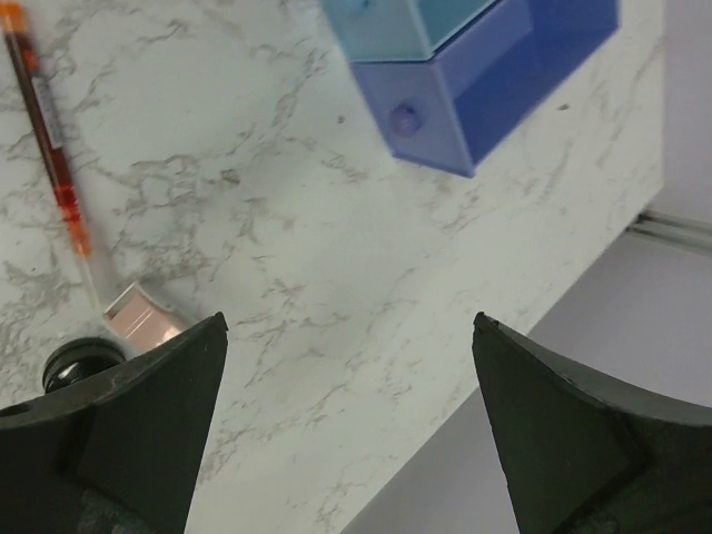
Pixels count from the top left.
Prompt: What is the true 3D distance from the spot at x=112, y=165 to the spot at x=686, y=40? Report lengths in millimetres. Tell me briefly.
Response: I'd say 558 mm.

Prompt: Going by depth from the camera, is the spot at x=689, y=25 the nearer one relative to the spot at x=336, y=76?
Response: No

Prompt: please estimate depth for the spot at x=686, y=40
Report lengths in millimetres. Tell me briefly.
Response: I'd say 452 mm.

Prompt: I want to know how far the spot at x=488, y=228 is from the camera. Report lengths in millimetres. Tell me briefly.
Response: That's 406 mm.

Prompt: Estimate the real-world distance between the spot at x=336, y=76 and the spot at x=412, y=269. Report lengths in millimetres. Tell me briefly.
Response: About 166 mm, straight-line.

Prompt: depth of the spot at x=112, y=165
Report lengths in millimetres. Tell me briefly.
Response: Estimated at 222 mm.

